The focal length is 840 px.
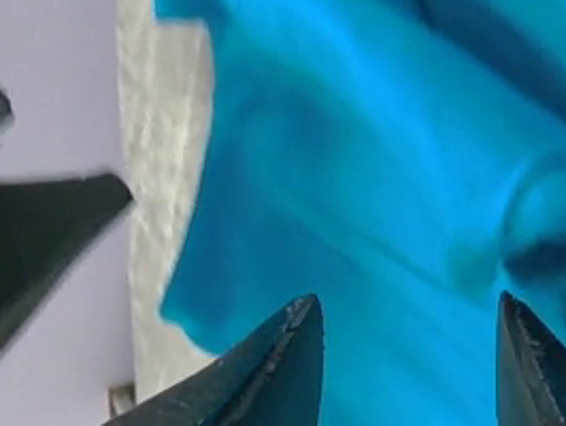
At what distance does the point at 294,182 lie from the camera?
0.816 feet

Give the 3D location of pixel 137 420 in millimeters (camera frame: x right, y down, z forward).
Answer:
(-16, 23, 96)

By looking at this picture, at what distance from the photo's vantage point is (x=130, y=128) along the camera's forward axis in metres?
0.47

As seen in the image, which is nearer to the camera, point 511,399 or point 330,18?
point 511,399

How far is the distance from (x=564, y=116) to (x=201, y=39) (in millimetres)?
222

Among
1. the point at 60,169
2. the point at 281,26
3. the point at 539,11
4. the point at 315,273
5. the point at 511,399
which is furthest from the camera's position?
the point at 60,169

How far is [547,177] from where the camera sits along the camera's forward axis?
130mm

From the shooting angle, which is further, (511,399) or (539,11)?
(539,11)

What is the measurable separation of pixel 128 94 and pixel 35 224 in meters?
0.19

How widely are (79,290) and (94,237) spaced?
0.31m

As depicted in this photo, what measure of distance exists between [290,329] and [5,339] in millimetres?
186

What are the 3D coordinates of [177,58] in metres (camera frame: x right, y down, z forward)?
(-0.045, -0.068, 0.382)

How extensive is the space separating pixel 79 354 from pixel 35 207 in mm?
334

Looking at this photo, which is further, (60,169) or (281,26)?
(60,169)

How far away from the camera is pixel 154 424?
93 millimetres

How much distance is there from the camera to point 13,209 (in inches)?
11.38

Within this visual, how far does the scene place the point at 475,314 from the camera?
19.0 centimetres

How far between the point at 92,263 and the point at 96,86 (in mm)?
119

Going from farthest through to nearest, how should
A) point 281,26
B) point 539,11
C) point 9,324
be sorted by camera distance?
1. point 9,324
2. point 281,26
3. point 539,11

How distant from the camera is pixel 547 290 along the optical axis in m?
0.15

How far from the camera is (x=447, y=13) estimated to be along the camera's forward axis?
0.18 metres

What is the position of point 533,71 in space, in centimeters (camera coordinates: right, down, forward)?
(4.9, -2.8, 15.8)

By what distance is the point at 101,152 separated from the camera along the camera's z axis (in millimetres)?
547
